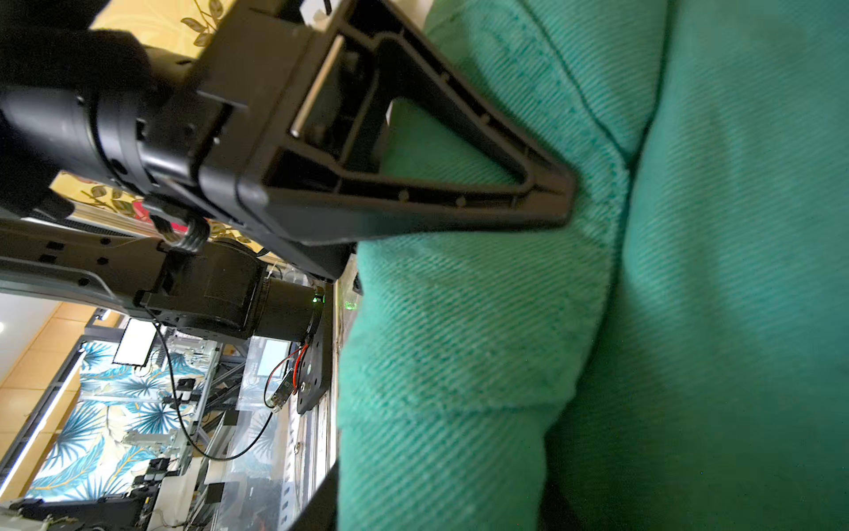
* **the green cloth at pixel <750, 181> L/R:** Right
